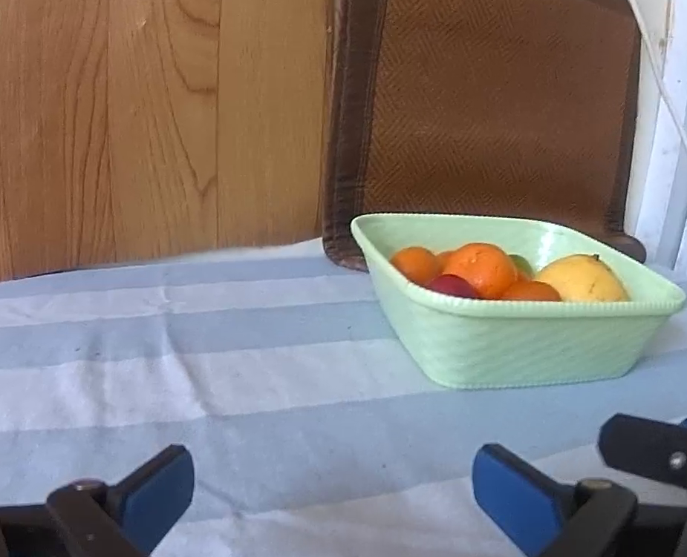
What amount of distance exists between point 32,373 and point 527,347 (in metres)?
0.25

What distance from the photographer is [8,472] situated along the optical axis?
0.590 feet

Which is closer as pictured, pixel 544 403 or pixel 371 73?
pixel 544 403

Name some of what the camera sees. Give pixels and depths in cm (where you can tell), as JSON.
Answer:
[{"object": "green basket", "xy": [519, 334], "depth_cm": 24.5}, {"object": "large orange", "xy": [483, 268], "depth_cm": 27.5}, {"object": "small green fruit", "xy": [521, 262]}]

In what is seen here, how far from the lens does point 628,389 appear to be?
272 mm

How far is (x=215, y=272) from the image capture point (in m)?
0.42

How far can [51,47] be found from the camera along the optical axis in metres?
0.35

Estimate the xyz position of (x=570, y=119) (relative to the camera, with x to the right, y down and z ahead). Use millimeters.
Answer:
(238, -171, 532)

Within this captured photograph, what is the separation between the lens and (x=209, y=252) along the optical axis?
0.47m

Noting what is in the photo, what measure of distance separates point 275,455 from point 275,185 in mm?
297

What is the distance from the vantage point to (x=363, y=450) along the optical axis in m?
0.22

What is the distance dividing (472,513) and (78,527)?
0.486 ft

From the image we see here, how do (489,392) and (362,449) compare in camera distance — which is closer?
(362,449)

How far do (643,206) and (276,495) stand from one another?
633 mm

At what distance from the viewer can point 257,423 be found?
0.23 m

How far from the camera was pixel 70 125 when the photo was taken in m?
0.38

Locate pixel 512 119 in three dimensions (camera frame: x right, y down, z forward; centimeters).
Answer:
(16.4, -15.6, 50.7)
